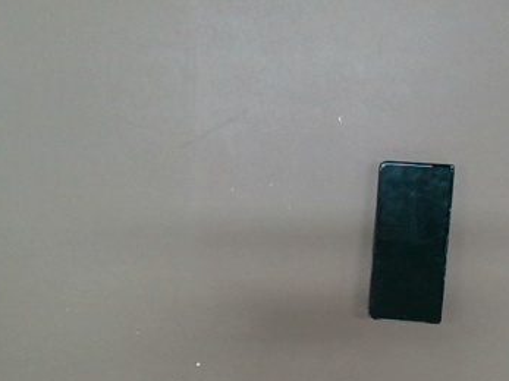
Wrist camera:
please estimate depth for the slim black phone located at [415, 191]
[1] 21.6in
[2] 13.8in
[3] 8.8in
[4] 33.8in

1

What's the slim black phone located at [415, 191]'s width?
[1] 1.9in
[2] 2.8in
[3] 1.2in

2

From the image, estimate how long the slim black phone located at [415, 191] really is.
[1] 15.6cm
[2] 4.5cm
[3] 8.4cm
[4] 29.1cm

1

